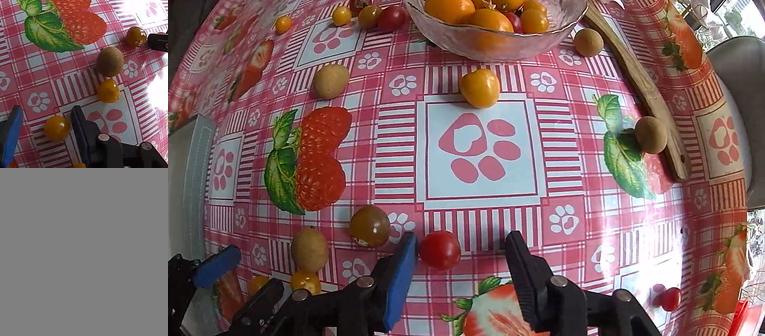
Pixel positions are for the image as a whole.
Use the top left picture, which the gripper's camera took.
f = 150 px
the yellow tomato at (56,128) camera range - 11.2 cm
the spot at pixel (160,33) camera range - 17.2 cm
the spot at pixel (108,22) camera range - 15.2 cm
the spot at pixel (27,150) camera range - 11.6 cm
the spot at pixel (53,105) camera range - 12.7 cm
the spot at pixel (92,72) camera range - 14.0 cm
measured depth of the spot at pixel (9,112) - 11.6 cm
